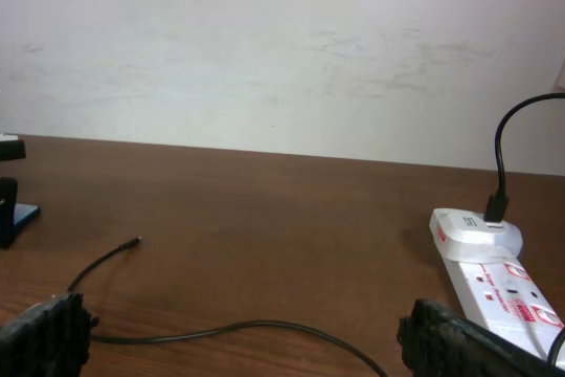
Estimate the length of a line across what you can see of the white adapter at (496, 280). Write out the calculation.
Real size ≈ 6.8 cm
Endpoints: (459, 299), (523, 268)
Size in the image = √((523 − 459)² + (299 − 268)²) = 71 px
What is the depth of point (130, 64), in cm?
60.0
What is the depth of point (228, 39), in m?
0.544
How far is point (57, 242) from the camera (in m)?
0.401
